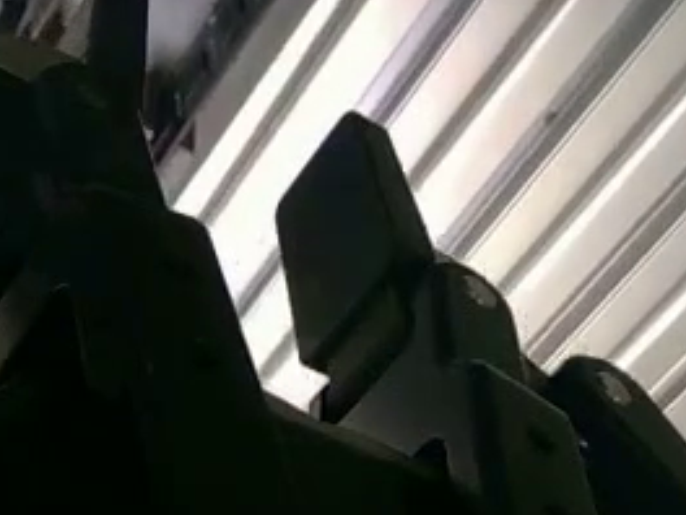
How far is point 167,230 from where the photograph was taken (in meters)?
0.094

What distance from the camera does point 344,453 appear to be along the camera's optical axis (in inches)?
3.53

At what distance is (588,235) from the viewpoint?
0.277 metres

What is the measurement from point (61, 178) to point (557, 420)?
0.172ft

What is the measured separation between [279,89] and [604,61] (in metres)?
0.077

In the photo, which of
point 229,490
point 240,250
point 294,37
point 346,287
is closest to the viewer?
point 229,490

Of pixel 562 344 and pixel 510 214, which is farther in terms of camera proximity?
pixel 562 344

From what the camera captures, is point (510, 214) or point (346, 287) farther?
point (510, 214)

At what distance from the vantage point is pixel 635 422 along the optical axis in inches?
4.47

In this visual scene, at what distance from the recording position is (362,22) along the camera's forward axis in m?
0.237

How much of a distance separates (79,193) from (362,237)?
4.6cm

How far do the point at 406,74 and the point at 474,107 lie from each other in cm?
1.9

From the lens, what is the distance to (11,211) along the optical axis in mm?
101

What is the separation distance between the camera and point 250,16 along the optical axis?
21.5 cm

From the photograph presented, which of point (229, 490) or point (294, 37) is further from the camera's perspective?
point (294, 37)

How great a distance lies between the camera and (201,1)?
0.220m

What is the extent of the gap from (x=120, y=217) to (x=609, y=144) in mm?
191

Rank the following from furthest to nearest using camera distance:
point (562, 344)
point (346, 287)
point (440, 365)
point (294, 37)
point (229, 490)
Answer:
point (562, 344)
point (294, 37)
point (346, 287)
point (440, 365)
point (229, 490)

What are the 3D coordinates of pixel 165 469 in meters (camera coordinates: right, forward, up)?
(-0.012, 0.070, -0.014)

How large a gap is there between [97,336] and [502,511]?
34 mm

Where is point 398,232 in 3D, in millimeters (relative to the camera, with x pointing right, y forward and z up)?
(7, 129, 3)

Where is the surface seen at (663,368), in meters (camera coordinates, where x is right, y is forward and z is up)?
(0.087, 0.305, -0.029)

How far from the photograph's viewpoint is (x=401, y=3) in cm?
23.6
